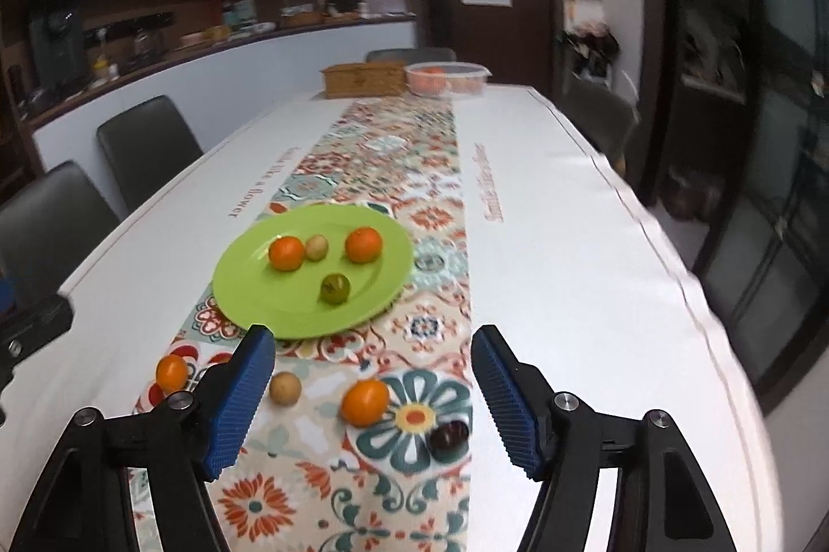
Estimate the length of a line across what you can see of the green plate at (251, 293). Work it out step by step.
Real size ≈ 21.7 cm
Opposite edges: (218, 305), (408, 237)
Apparent size = sqrt((408 - 218)^2 + (305 - 237)^2) = 202 px
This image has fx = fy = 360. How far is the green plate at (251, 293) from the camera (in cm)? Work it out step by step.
Distance = focal length * real size / apparent size = 360 * 21.7 / 202 = 38.7 cm
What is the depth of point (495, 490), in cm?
18.3
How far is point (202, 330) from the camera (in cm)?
32.8
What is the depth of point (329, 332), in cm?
29.2
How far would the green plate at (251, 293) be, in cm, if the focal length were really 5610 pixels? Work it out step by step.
Distance = focal length * real size / apparent size = 5610 * 21.7 / 202 = 602.7 cm
